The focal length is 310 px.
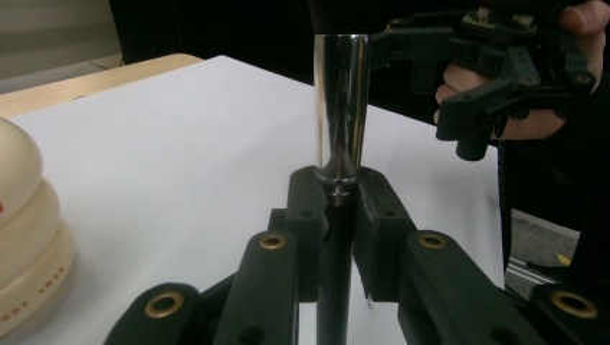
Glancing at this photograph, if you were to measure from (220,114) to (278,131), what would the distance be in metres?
0.080

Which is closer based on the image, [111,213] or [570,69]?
[570,69]

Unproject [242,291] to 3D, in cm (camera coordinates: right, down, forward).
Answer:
(-1.1, 2.1, 5.6)

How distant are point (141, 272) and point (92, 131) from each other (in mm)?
200

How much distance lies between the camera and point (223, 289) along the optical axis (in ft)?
0.221

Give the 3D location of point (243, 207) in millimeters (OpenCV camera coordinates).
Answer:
(-55, 31, 278)

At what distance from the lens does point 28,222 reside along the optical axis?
15.6 centimetres

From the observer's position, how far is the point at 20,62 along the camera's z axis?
4.086ft

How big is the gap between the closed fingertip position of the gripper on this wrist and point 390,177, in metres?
0.251

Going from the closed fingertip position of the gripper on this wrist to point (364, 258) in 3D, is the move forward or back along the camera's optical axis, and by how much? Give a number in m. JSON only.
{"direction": "back", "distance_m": 0.032}

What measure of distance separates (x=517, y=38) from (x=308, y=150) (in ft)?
0.758

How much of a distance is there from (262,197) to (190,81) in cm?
27.8

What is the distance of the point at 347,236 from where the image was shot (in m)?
0.093

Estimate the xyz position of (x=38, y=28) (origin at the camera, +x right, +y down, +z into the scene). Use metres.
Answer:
(-1.078, -0.585, 1.252)

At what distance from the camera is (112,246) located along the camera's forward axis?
22.3cm

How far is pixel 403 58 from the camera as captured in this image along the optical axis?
22.8cm

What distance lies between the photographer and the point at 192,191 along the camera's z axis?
0.926ft

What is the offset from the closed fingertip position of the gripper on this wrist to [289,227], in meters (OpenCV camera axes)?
(-0.013, 0.006, -0.038)

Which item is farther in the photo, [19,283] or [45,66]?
[45,66]

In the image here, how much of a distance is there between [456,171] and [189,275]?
324 mm

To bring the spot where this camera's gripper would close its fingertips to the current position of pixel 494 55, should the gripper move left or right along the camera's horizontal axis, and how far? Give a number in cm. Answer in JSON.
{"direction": "right", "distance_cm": 10.3}

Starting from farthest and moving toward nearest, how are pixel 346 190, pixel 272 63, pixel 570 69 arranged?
1. pixel 272 63
2. pixel 570 69
3. pixel 346 190

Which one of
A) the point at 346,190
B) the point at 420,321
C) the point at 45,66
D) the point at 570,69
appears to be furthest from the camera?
the point at 45,66

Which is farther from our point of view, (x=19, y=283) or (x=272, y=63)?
(x=272, y=63)

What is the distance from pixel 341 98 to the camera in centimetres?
8.0

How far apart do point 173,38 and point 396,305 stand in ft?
4.803

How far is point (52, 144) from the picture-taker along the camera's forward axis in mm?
302
